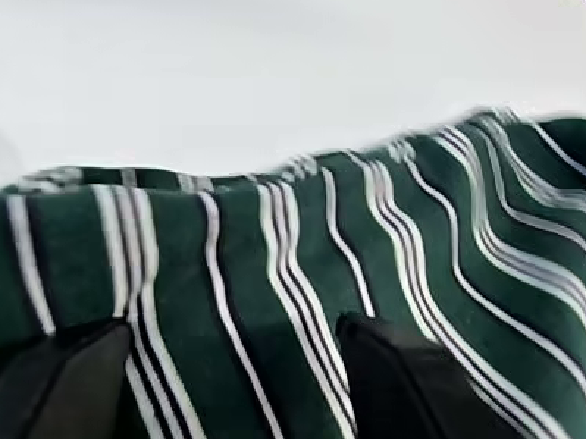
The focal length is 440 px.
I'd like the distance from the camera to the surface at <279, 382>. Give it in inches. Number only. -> 4.1
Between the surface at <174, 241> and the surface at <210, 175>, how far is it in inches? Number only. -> 1.4
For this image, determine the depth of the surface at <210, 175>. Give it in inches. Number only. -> 5.6
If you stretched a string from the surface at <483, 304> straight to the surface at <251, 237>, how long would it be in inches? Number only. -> 3.3
